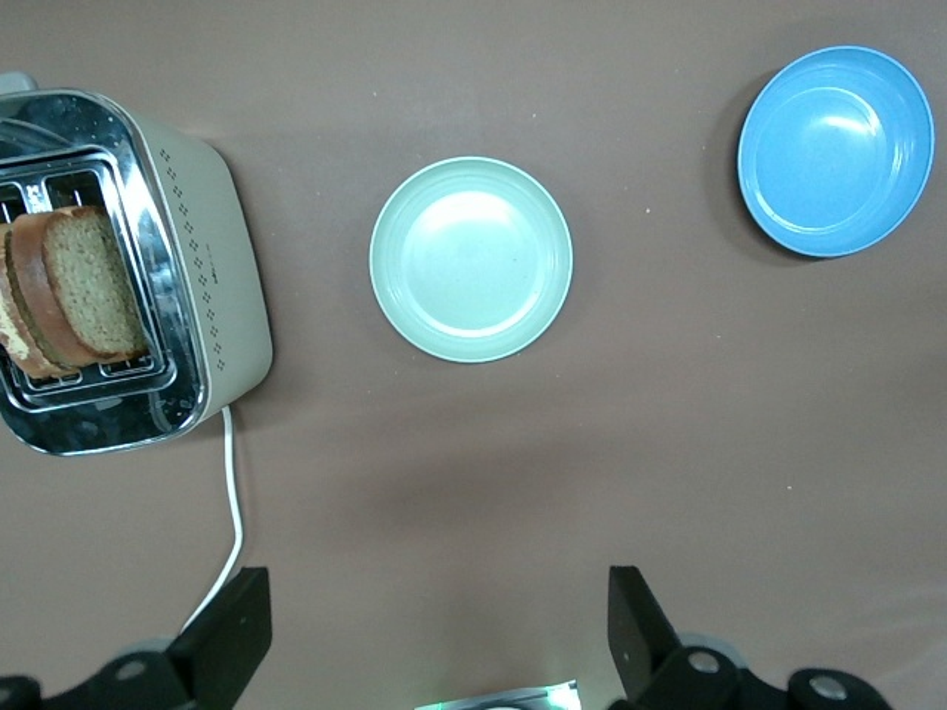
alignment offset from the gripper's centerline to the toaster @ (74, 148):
0.259 m left; 0.184 m up
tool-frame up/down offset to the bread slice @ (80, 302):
0.082 m up
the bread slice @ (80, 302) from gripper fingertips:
0.341 m
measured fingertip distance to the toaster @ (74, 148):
0.393 m
